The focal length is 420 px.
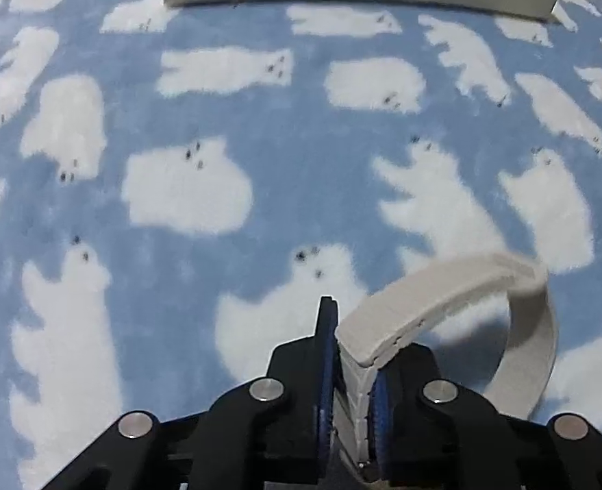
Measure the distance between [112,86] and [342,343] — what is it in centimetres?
19.2

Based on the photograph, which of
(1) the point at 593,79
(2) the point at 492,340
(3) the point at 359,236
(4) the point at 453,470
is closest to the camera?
(4) the point at 453,470

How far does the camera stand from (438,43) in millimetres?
249

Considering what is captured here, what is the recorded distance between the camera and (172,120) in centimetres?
19.5

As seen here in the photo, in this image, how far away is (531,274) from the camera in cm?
10.4

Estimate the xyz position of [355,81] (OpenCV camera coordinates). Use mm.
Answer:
(29, -90, 219)

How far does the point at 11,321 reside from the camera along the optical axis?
0.452ft

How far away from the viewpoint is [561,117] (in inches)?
8.80

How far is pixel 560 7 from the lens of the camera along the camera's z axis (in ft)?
1.03

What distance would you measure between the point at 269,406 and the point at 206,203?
113 millimetres

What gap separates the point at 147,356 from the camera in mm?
139

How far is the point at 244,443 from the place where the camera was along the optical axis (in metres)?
0.07

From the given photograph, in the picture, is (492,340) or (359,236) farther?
(359,236)

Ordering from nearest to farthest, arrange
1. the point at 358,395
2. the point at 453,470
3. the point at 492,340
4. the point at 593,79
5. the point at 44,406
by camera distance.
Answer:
the point at 453,470, the point at 358,395, the point at 44,406, the point at 492,340, the point at 593,79

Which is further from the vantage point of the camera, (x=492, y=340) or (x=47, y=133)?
(x=47, y=133)

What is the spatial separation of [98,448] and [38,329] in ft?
0.33

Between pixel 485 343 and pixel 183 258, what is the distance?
120mm

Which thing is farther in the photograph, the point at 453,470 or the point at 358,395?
the point at 358,395

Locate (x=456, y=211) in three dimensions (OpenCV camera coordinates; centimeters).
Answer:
(6.9, -1.4, 17.9)

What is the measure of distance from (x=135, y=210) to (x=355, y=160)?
0.10 m

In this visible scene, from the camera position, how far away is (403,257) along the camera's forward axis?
165mm

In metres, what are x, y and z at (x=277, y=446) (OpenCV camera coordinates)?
(-0.005, 0.035, 0.068)

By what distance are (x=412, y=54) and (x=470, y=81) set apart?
4.0 centimetres
